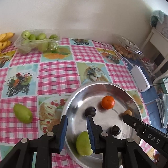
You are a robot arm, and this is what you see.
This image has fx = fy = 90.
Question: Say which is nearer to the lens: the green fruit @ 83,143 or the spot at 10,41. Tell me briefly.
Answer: The green fruit @ 83,143.

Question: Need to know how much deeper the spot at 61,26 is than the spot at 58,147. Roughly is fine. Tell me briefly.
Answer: 30 cm, approximately.

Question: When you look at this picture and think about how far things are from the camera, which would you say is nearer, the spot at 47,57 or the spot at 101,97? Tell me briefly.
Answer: That's the spot at 101,97.

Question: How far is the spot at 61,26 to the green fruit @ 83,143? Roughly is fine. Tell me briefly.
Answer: Somewhere around 47 cm.

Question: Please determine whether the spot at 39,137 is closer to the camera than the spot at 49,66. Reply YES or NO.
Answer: YES

